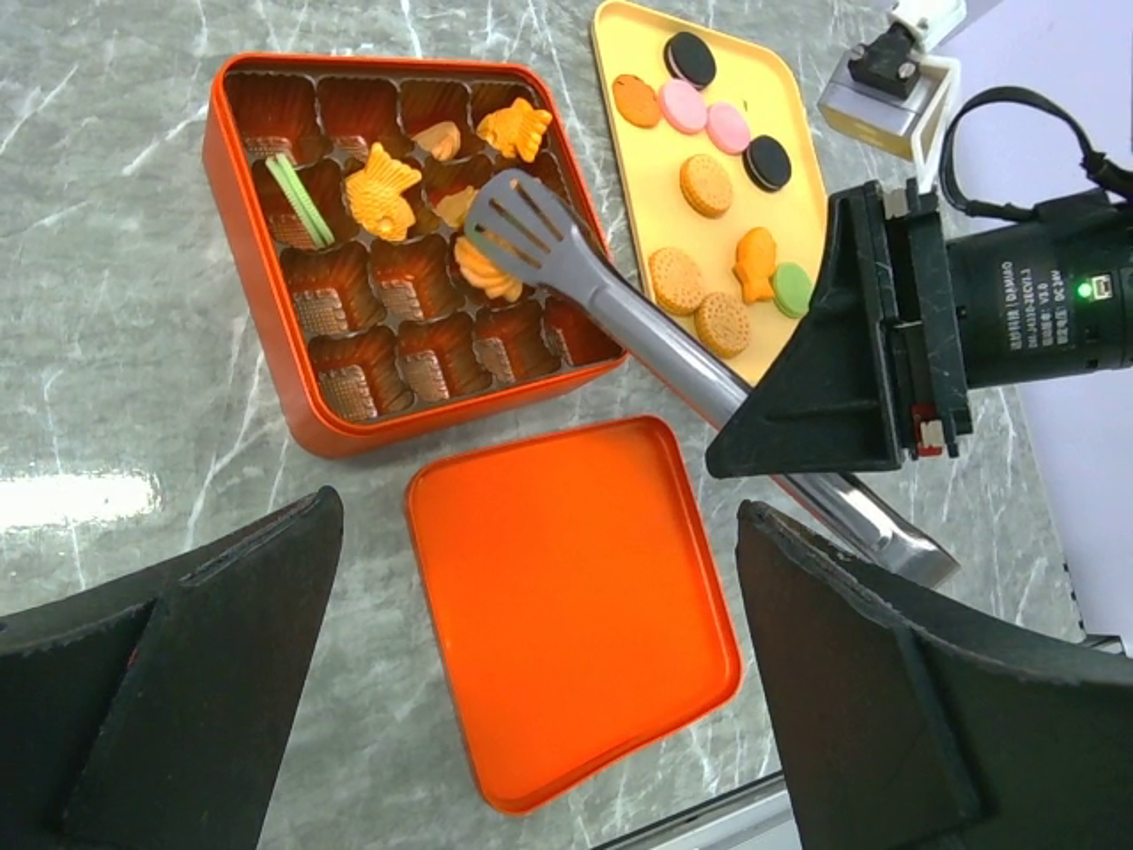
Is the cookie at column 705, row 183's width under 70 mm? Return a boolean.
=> true
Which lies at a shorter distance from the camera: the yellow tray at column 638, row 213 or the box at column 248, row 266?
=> the box
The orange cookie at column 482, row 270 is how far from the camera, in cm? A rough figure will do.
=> 36 cm
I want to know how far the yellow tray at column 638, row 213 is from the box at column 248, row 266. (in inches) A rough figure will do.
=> 11 in
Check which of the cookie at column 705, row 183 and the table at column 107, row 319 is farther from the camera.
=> the cookie
